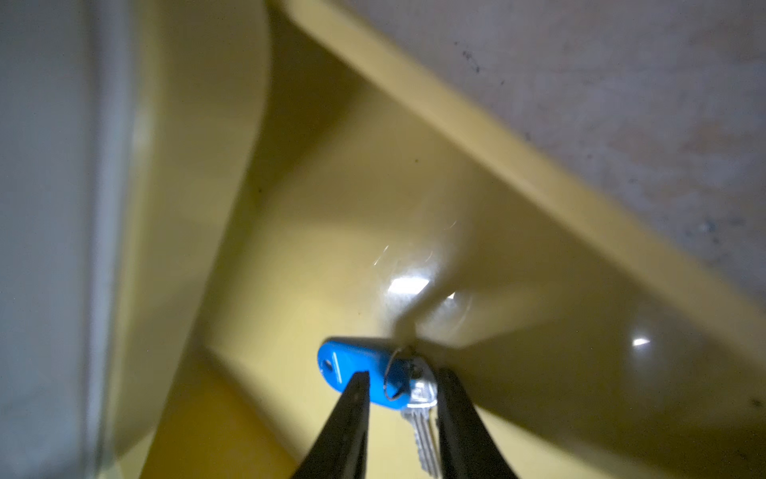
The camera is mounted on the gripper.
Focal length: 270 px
Operator: Determine whether the blue tag near <341, 358> is within 1.3 centimeters of the end-effector fingertips. Reply YES or NO.
Robot: NO.
